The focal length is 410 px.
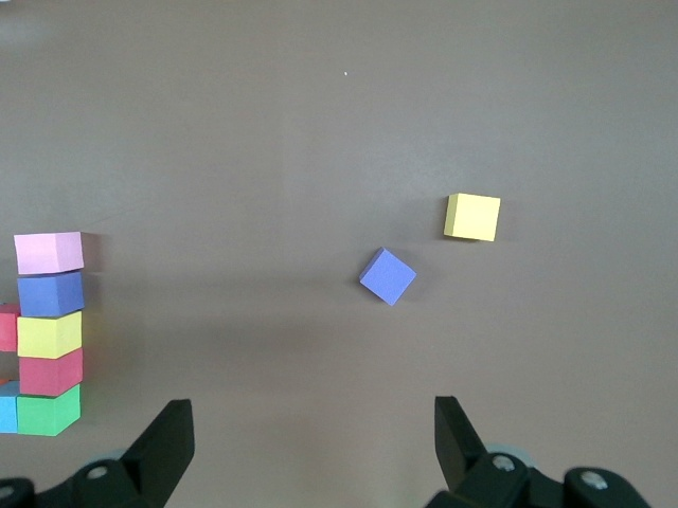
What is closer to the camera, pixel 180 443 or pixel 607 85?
pixel 180 443

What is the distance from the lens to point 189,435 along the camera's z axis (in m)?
0.154

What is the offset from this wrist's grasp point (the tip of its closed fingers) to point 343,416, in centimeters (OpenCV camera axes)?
(1.4, 20.9, 51.8)

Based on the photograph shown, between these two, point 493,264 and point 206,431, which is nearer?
point 493,264

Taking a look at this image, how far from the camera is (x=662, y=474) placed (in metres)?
0.671

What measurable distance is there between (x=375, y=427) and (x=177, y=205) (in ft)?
1.597

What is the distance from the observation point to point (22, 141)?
65.3cm

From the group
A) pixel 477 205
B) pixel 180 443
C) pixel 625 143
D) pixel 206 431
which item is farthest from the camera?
pixel 206 431

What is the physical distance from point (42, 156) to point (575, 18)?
0.854 m

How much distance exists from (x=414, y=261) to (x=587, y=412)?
379 millimetres

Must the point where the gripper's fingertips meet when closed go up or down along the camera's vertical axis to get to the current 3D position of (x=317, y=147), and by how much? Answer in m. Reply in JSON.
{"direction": "up", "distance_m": 0.228}

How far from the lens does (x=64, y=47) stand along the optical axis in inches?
25.00

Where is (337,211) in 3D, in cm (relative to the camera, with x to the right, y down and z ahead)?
(-0.7, -7.0, 64.7)

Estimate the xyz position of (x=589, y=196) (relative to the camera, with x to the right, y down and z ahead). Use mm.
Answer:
(384, -92, 630)

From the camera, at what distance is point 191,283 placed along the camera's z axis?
0.668m

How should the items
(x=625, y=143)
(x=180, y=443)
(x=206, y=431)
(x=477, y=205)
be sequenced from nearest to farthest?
1. (x=180, y=443)
2. (x=477, y=205)
3. (x=625, y=143)
4. (x=206, y=431)

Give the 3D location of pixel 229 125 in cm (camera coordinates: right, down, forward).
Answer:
(-17.5, -20.4, 63.9)

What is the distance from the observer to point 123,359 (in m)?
0.686

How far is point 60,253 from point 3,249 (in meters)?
0.148

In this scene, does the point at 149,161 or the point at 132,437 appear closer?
the point at 149,161

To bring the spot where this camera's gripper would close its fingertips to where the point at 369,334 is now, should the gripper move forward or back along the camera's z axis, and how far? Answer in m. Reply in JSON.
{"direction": "forward", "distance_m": 0.502}

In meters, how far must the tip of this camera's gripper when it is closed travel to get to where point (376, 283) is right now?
0.438

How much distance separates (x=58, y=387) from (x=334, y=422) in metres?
0.437

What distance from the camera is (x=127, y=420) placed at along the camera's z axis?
0.696 m

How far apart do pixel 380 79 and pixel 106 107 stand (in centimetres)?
43.3

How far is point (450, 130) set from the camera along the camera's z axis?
62.8 cm

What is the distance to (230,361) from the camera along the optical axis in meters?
0.679
